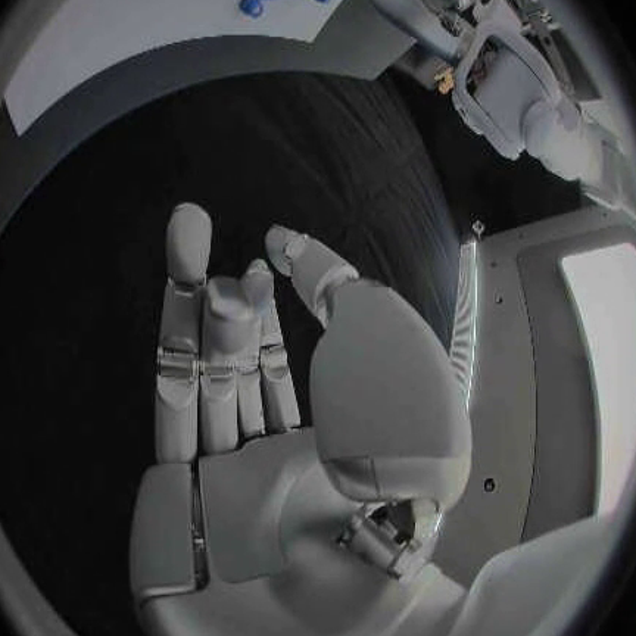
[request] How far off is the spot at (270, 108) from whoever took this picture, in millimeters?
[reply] 640 millimeters
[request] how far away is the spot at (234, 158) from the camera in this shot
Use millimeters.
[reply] 554 millimeters
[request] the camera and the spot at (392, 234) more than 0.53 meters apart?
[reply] yes
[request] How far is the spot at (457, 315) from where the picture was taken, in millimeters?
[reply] 1961 millimeters
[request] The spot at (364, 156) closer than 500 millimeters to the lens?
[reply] no
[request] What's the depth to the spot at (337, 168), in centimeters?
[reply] 88.0 centimeters
